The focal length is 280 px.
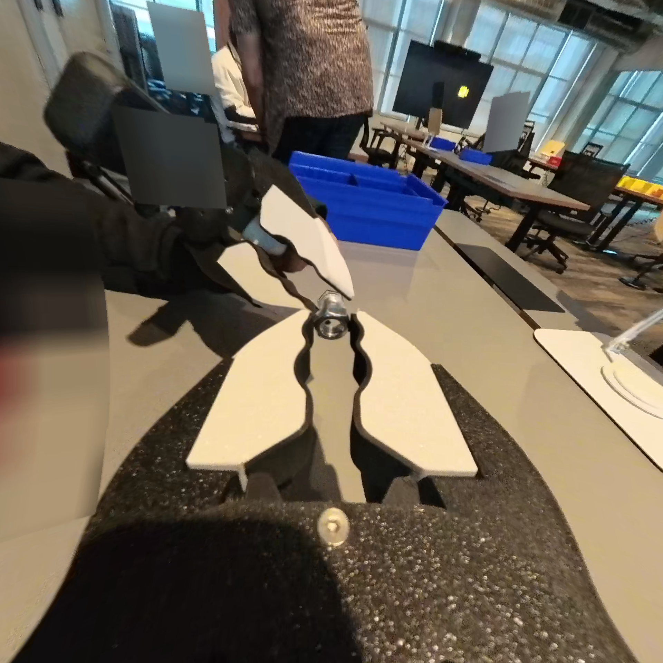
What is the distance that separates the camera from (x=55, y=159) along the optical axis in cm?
223.6

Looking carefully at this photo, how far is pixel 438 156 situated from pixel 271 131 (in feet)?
7.555

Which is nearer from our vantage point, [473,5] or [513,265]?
[513,265]

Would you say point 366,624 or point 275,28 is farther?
point 275,28

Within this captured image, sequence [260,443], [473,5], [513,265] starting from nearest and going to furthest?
[260,443] → [513,265] → [473,5]

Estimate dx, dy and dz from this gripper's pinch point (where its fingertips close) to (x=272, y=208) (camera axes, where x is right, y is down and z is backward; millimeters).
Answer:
(-40, -73, -46)

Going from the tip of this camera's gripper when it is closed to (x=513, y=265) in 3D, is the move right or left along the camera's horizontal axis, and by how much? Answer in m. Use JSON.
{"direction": "right", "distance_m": 0.401}

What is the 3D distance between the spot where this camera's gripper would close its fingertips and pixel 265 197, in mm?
104

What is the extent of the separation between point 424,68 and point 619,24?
3508 millimetres

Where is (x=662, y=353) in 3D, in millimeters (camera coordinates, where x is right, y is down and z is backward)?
(1467, 97, -1234)

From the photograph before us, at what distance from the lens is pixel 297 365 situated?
0.094 meters

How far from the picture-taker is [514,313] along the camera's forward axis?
45.0 centimetres

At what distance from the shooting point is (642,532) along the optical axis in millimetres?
220

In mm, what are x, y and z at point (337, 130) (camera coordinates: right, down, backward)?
(25, -868, -1201)

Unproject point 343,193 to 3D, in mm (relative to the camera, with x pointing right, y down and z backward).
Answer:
(20, -233, -472)

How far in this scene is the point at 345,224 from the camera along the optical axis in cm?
51.6

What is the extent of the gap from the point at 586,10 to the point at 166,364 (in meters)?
8.294

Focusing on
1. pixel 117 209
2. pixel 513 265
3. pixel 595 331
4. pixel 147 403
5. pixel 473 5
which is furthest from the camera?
pixel 473 5

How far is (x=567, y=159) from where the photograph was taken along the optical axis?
321.6 centimetres

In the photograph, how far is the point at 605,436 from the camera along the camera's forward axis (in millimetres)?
289

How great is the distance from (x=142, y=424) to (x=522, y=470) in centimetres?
24.3

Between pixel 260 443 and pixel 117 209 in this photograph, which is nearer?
pixel 260 443

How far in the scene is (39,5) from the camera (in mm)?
1934

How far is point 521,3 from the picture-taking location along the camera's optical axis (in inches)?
186.03

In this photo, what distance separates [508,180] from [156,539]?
123.93 inches

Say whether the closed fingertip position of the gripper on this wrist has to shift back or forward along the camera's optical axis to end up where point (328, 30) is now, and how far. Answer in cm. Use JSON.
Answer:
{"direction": "forward", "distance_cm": 86.6}

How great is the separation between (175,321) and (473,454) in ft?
1.020
